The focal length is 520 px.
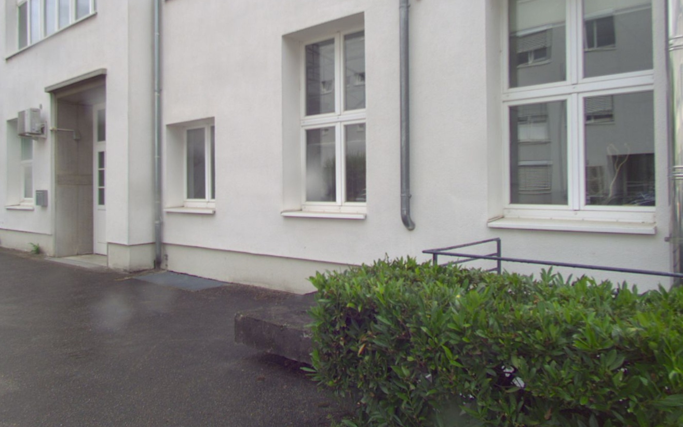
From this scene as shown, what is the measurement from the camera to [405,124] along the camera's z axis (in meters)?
5.84

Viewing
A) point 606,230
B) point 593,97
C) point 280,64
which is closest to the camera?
point 606,230

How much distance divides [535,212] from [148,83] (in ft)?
21.1

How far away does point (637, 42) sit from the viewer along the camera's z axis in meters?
6.35

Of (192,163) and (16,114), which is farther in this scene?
(16,114)

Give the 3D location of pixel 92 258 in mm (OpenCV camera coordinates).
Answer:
(-5401, 974, 10774)

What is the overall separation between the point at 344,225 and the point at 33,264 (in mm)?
7293

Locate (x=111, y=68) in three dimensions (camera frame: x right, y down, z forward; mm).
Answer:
(-4059, -2475, 8576)

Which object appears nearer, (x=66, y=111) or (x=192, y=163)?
(x=192, y=163)

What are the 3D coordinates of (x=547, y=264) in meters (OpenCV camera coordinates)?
(1.83, 0.43, 4.99)

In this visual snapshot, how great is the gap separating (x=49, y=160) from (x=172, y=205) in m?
3.70

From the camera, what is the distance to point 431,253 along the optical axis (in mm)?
5688

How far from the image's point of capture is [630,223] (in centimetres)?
495

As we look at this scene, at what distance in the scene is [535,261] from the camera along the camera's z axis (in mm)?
5066

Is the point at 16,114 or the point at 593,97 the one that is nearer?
the point at 593,97

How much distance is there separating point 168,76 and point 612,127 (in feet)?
24.3

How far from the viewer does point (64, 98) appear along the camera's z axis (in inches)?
390

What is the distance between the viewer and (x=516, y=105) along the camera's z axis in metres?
5.51

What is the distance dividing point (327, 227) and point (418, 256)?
4.20 feet

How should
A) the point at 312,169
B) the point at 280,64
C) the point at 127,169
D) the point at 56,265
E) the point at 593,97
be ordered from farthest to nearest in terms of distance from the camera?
the point at 56,265, the point at 127,169, the point at 312,169, the point at 280,64, the point at 593,97

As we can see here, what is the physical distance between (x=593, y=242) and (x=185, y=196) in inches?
251

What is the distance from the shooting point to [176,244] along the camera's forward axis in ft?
27.8

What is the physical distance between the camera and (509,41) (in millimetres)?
5542
